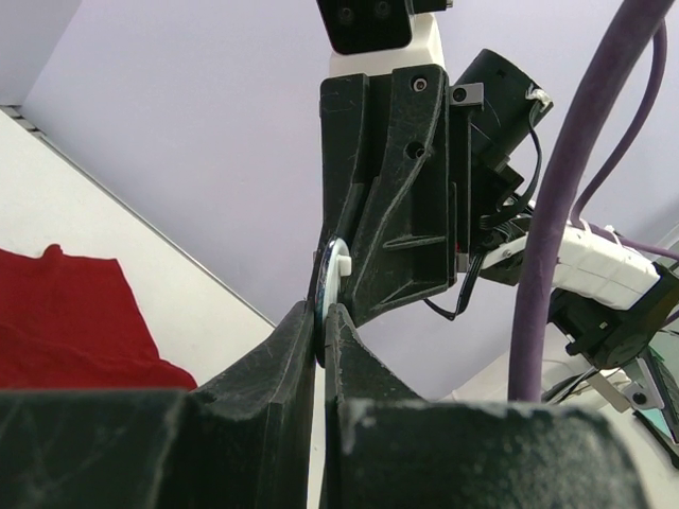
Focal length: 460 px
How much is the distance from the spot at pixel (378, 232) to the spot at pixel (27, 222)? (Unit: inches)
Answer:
It comes to 21.7 inches.
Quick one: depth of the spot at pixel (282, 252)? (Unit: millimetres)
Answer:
825 millimetres or so.
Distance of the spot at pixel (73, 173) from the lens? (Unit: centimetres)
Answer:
Roughly 70.6 centimetres from the viewpoint.
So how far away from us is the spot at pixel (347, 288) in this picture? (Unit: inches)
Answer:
About 6.4 inches.
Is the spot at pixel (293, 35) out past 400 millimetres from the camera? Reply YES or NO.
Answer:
YES.
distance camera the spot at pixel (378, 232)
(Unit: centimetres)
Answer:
It's about 17.6 centimetres away.
